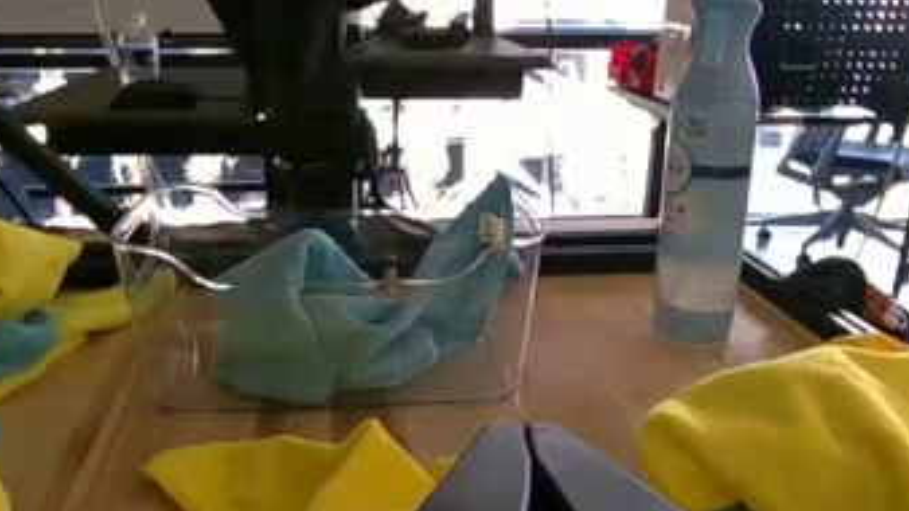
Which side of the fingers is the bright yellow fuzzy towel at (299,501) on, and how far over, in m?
It's 0.082 m left.

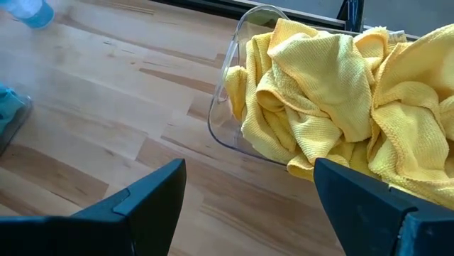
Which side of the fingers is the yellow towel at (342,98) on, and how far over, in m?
It's 0.093 m right.

